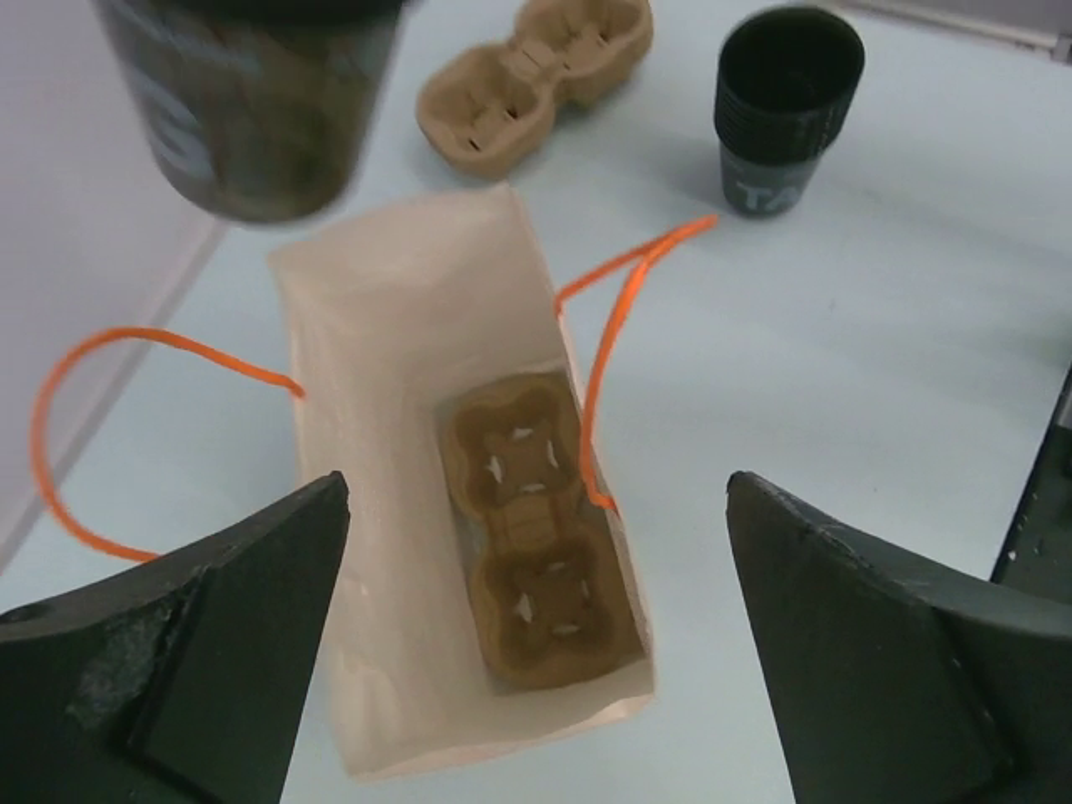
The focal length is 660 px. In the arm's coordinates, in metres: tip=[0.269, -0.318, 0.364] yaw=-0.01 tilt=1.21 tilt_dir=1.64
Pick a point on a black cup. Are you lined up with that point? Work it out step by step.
Black cup: at (791, 62)
Going straight down, the gripper lands at: (629, 578)
Offset right in the picture ≈ 0.133 m
Offset up in the picture ≈ 0.340 m
Picture right, in the arm's axes = (cos(yaw), sin(yaw)) = (cos(-0.01), sin(-0.01)) = (1.000, -0.010)
Picture up, in the arm's axes = (-sin(yaw), cos(yaw)) = (0.010, 1.000)
Move = offset right × picture right + offset up × picture up = 0.133 × (1.000, -0.010) + 0.340 × (0.010, 1.000) = (0.136, 0.339) m
Target = tip + move = (0.269, -0.318) + (0.136, 0.339) = (0.405, 0.021) m
Distance to move = √(0.136² + 0.339²) = 0.365 m
Lined up (within 0.02 m)? 0.365 ≥ 0.02, so no
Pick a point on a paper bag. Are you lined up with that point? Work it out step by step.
Paper bag: at (419, 302)
Going straight down, the gripper lands at: (629, 578)
Offset right in the picture ≈ -0.102 m
Offset up in the picture ≈ 0.144 m
Picture right, in the arm's axes = (cos(yaw), sin(yaw)) = (cos(-0.01), sin(-0.01)) = (1.000, -0.010)
Picture up, in the arm's axes = (-sin(yaw), cos(yaw)) = (0.010, 1.000)
Move = offset right × picture right + offset up × picture up = -0.102 × (1.000, -0.010) + 0.144 × (0.010, 1.000) = (-0.101, 0.145) m
Target = tip + move = (0.269, -0.318) + (-0.101, 0.145) = (0.168, -0.173) m
Distance to move = √((-0.101)² + 0.145²) = 0.177 m
Lined up (within 0.02 m)? 0.177 ≥ 0.02, so no
